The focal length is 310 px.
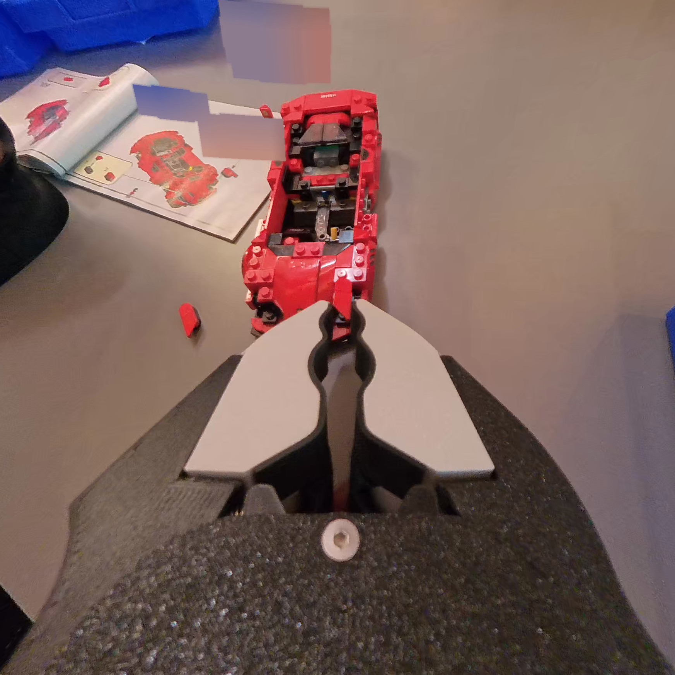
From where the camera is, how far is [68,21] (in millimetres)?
318

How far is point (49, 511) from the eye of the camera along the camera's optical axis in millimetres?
159

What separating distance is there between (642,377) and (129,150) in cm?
38.4

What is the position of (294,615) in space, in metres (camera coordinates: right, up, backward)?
(-0.006, -0.037, -0.044)

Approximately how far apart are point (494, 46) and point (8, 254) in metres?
0.404

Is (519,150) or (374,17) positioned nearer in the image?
(519,150)

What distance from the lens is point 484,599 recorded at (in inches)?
1.77

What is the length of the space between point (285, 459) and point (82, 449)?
0.160 meters

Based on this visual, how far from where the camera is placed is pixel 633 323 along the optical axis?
5.65 inches

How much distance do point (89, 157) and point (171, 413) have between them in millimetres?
313

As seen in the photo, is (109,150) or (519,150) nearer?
(519,150)

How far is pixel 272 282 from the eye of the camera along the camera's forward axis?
0.160 meters

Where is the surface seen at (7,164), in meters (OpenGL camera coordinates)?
(-0.244, 0.129, -0.233)

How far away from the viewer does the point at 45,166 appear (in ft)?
0.839

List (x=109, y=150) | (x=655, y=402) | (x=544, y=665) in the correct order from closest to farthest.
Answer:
(x=544, y=665) → (x=655, y=402) → (x=109, y=150)

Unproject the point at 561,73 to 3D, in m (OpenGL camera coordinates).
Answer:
(0.166, 0.197, -0.217)

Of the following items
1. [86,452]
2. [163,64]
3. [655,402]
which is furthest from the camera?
[163,64]

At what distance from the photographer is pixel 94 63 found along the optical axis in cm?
34.7

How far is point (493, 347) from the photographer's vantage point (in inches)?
5.96

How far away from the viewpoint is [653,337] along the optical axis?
140 millimetres

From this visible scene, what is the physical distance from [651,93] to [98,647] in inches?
13.80

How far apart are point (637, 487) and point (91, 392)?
0.264m

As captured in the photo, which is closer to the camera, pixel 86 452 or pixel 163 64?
pixel 86 452
